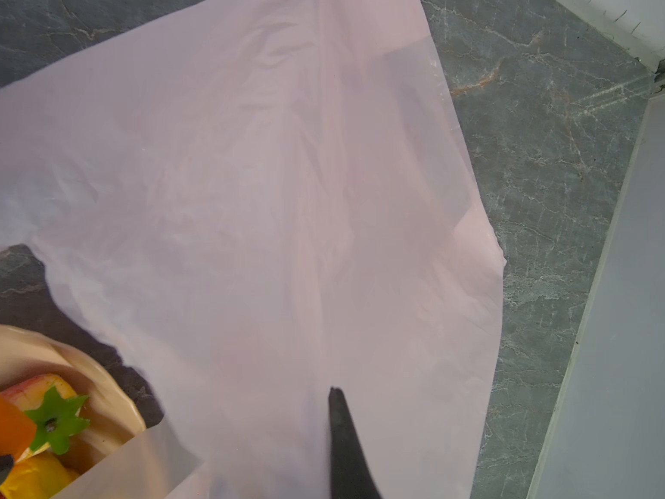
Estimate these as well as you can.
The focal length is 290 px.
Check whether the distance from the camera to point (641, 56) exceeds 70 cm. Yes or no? no
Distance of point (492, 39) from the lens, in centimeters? 32.0 cm
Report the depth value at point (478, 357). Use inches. 13.3 in
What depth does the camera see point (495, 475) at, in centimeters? 35.6 cm
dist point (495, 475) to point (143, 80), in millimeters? 530 mm
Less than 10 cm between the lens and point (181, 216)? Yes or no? no
